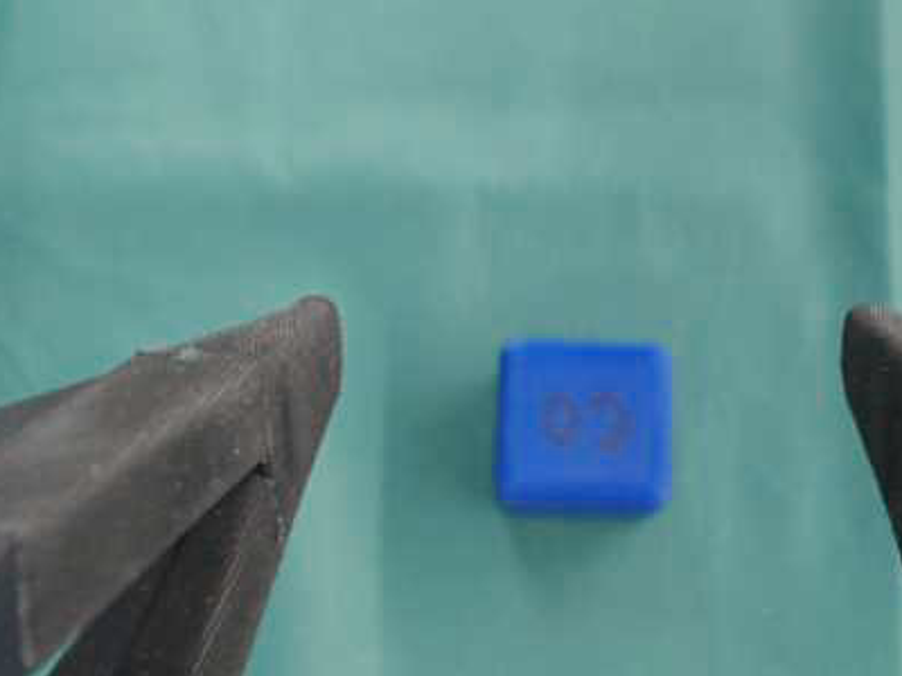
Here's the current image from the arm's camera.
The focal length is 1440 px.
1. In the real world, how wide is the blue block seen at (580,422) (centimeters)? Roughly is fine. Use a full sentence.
Edge to edge, the blue block seen at (580,422) spans 4 cm.
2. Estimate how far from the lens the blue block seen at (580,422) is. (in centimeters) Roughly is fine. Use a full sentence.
The camera sees the blue block seen at (580,422) at a depth of 32 cm.
